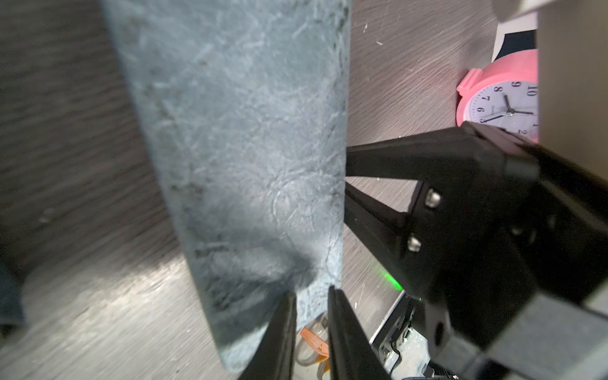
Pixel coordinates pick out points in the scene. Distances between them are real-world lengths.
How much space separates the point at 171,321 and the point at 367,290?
0.20 meters

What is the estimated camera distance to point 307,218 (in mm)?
83

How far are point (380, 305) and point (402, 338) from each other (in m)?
0.10

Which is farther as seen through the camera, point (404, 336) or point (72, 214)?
point (404, 336)

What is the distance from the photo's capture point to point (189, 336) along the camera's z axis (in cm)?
11.1

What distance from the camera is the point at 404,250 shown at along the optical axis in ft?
0.29

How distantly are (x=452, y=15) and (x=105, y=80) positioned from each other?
27.1 cm

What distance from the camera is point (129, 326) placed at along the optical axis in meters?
0.09

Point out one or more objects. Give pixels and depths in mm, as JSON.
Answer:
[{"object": "pink clock", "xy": [500, 98], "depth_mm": 244}]

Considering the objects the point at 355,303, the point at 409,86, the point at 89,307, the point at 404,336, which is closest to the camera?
the point at 89,307

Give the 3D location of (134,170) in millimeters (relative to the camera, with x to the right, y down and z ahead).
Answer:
(-64, -4, 78)

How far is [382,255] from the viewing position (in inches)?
3.65

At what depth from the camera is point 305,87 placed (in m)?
0.07

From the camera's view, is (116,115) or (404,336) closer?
(116,115)

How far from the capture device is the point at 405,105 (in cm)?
19.0

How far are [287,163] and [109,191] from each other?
2.50 inches

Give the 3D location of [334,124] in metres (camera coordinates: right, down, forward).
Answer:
(0.010, -0.020, 0.079)

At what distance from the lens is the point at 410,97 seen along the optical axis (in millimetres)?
191
